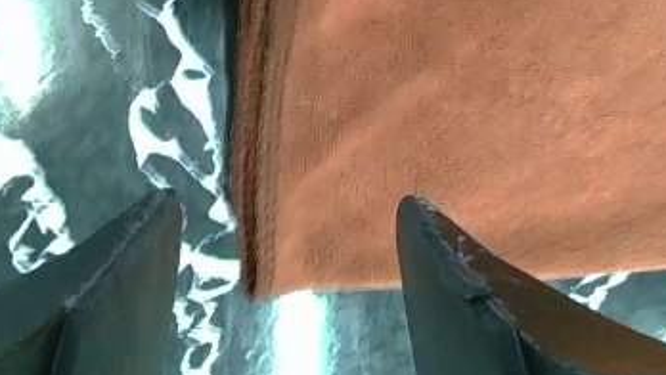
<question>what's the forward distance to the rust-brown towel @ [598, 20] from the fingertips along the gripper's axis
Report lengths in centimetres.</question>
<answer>7.3 cm</answer>
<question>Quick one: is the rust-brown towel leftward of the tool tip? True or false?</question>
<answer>false</answer>
